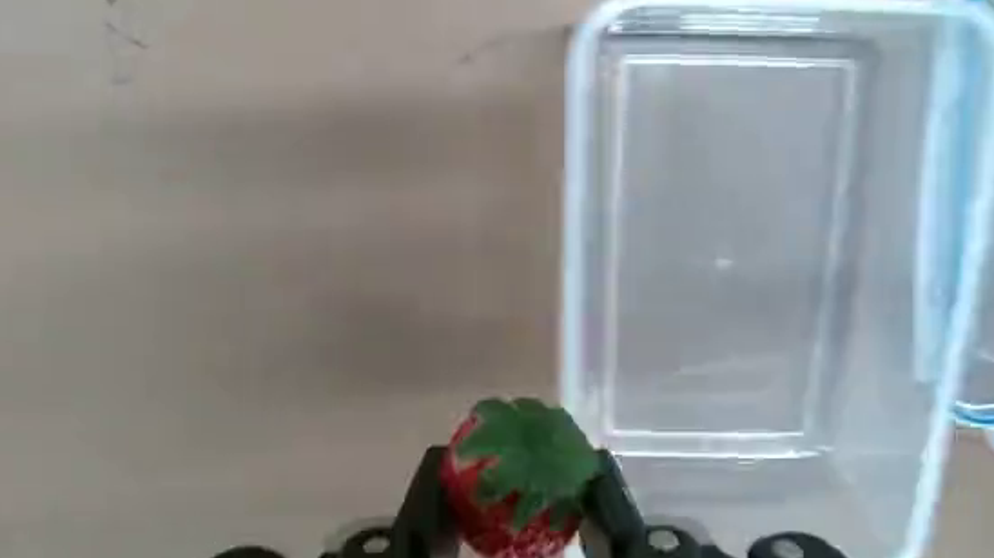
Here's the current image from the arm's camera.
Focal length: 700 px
- Ignore everything else; how wide is the strawberry at 519,481? Give it in cm.
= 2.8
- What's the range from the camera to the strawberry at 519,481? Give it in cm.
= 13.2
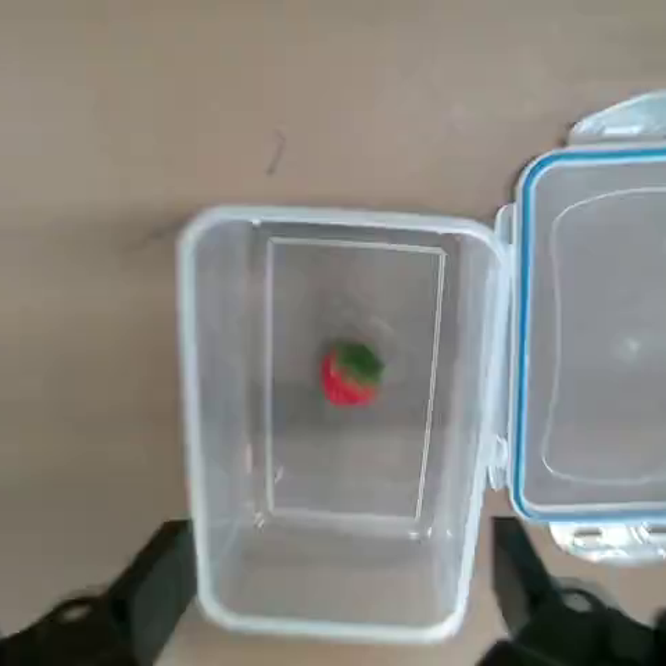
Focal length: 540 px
- Ignore everything else; how wide is the tiny dark red strawberry at 348,372? Give it in cm.
= 3.3
- What's the range from the camera to the tiny dark red strawberry at 348,372? Give it in cm.
= 27.9
